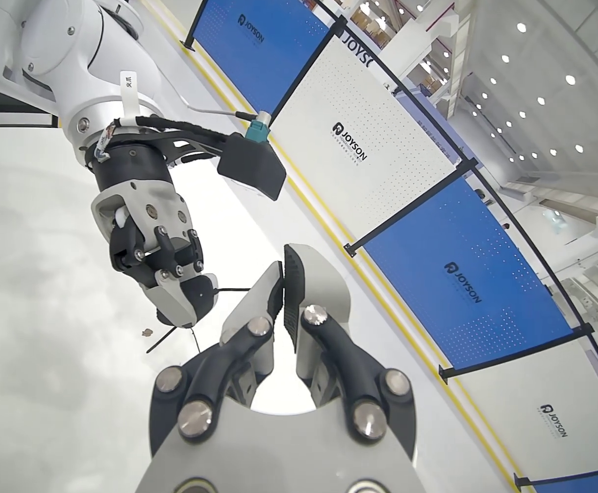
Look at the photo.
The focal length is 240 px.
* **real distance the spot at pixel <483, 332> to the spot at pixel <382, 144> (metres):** 1.6
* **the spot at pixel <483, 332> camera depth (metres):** 1.8
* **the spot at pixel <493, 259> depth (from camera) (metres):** 1.6
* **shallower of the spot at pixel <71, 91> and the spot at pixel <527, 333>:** spot at pixel <71, 91>
